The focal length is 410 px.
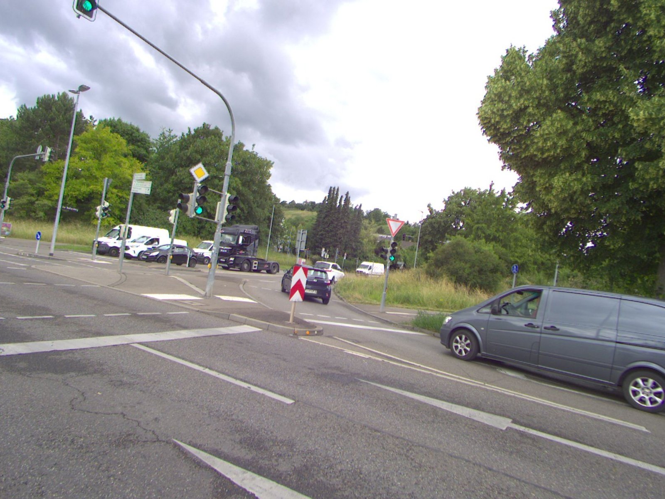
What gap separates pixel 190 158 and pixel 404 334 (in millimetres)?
55041

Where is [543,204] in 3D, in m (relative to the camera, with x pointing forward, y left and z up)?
(11.52, -5.84, 1.18)

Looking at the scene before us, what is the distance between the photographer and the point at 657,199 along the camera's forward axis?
9.59 m

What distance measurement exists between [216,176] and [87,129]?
16.9 meters

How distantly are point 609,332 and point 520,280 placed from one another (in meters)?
23.2

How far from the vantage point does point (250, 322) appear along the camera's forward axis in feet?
28.6

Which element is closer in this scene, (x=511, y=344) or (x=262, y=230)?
(x=511, y=344)

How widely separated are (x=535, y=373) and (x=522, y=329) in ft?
4.29

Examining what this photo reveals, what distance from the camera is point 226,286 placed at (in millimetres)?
17111

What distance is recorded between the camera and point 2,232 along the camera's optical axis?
3223 centimetres

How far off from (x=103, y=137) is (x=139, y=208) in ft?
28.5

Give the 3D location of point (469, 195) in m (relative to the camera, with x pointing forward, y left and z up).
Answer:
(44.90, -14.81, 5.59)

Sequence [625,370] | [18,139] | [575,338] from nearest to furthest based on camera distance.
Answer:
[625,370] < [575,338] < [18,139]

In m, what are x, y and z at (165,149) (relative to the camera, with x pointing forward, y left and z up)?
(61.45, 25.10, 14.48)

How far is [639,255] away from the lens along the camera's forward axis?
11.2 meters

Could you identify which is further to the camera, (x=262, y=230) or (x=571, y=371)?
(x=262, y=230)

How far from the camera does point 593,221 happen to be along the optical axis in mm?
11019

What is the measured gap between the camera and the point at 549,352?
7.76 meters

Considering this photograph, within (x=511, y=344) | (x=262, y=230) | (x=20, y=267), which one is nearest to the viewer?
(x=511, y=344)

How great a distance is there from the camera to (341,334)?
9.65 meters

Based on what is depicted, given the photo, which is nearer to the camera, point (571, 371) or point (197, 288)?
point (571, 371)

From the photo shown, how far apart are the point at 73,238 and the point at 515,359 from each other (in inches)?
1556

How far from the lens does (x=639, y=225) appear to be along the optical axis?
11.4 meters
